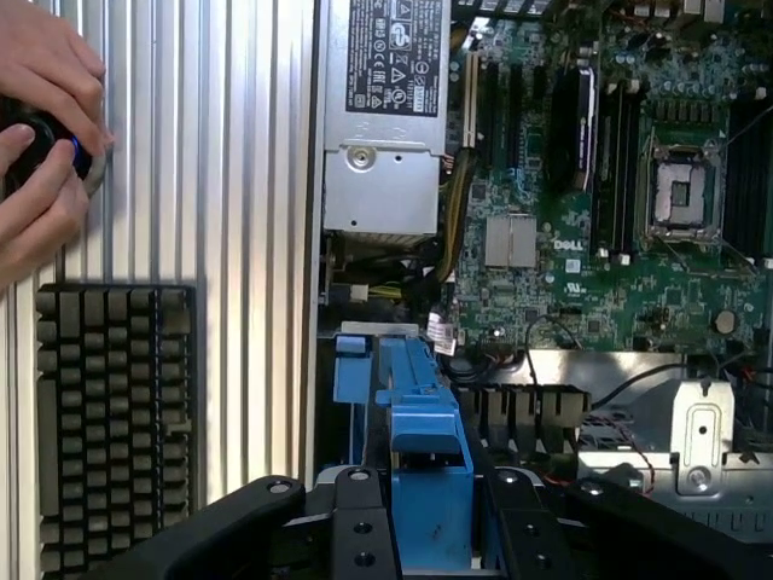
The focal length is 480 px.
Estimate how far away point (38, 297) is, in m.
0.384
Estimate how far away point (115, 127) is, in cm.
41.4
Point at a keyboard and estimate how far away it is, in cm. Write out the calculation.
Pixel: (116, 412)
Opposite edges: (39, 430), (192, 430)
Size in the image = 192 - 39 = 153 px
Physical size ~ 12.1 cm
Depth = focal length * physical size / size in the image = 480 * 12.1 / 153 = 38.0 cm
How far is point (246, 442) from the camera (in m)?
0.436
